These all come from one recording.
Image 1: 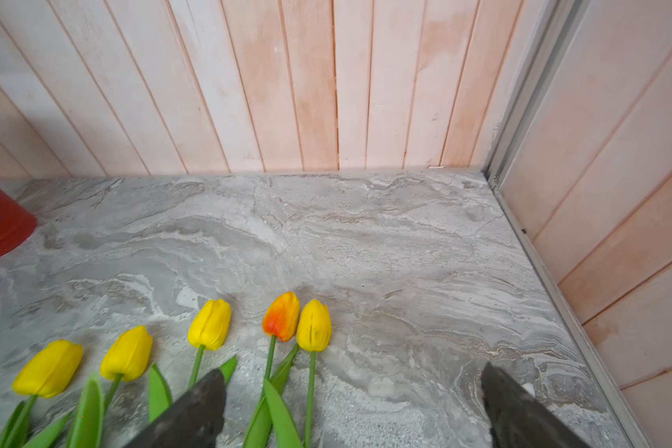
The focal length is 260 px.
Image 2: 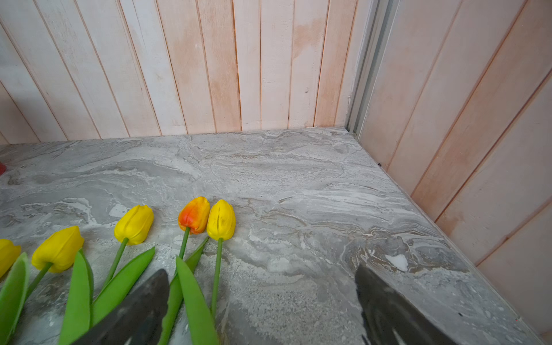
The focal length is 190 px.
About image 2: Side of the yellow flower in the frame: left.
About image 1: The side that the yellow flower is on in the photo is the left.
